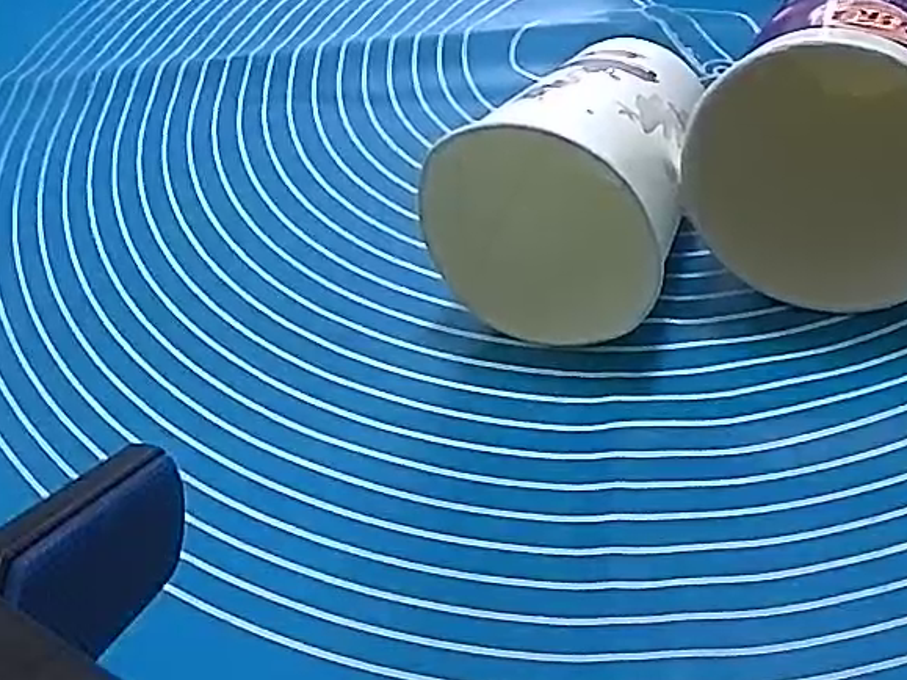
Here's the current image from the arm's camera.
1. Which sideways nudge to the white paper cup seen at column 541, row 207 is the risky one with the purple-printed paper cup seen at column 827, row 157 nearby, left or right from the camera's view? Return JSON.
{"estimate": "right"}
2. If a laser pointer held at the purple-printed paper cup seen at column 827, row 157 put its dot on the white paper cup seen at column 541, row 207, in which direction across the image was it shining, right or left? Return JSON.
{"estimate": "left"}
